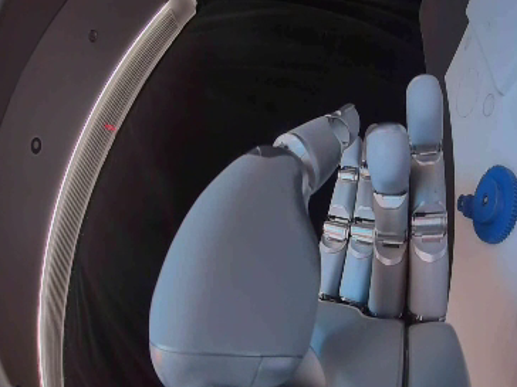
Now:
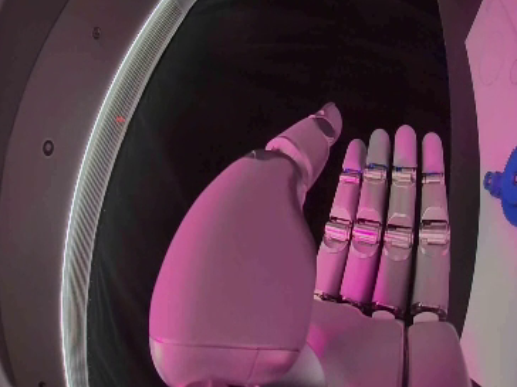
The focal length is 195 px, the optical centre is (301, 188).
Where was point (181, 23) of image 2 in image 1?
[176, 37]
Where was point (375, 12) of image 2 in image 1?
[363, 42]
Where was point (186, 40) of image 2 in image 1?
[180, 54]
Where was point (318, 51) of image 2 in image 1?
[308, 78]
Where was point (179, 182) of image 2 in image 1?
[166, 195]
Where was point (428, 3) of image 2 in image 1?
[413, 36]
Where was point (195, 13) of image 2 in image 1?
[190, 29]
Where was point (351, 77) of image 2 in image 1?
[338, 104]
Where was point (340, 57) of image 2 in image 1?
[328, 84]
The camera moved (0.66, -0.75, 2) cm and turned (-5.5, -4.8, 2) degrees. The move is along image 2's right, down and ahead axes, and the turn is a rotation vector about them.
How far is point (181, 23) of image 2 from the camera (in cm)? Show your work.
Same point in image 1: (176, 37)
Lens distortion: too large to triangulate
Estimated depth ≈ 107.3 cm
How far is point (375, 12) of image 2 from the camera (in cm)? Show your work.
Same point in image 1: (363, 42)
Lens distortion: too large to triangulate
Estimated depth ≈ 73.2 cm
